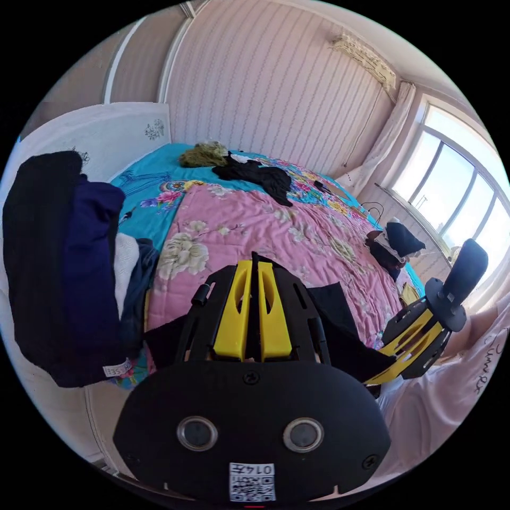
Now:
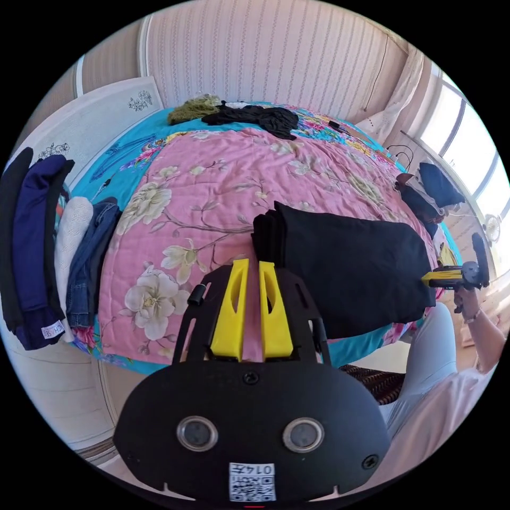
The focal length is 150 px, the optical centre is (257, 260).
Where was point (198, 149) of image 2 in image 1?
[220, 208]
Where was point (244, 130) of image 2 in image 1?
[252, 193]
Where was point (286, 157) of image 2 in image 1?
[286, 224]
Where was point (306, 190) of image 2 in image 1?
[303, 256]
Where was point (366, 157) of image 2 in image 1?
[343, 217]
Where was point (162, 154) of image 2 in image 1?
[187, 203]
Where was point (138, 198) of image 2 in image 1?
[175, 247]
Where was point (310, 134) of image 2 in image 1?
[300, 197]
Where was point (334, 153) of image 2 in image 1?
[320, 219]
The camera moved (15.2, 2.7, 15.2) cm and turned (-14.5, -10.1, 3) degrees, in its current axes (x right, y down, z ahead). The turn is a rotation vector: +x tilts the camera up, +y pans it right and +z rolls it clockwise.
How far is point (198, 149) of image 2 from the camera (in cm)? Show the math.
Match in image 1: (220, 208)
Lens distortion: too large to triangulate
Estimated depth ≈ 46.7 cm
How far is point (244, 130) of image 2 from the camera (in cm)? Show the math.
Match in image 1: (252, 193)
Lens distortion: too large to triangulate
Estimated depth ≈ 58.0 cm
